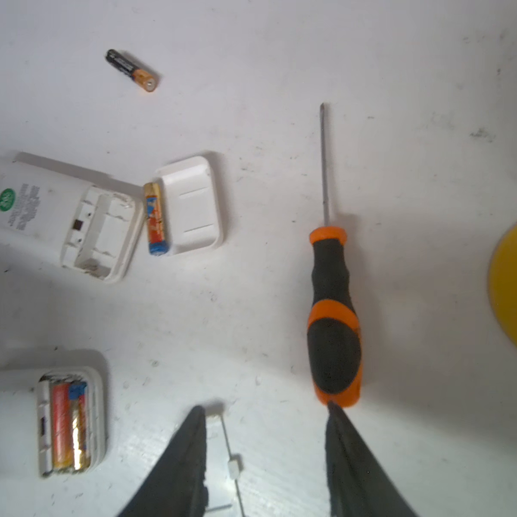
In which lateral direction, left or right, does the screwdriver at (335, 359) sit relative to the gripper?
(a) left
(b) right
b
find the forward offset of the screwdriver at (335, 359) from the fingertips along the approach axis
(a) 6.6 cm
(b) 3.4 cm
b
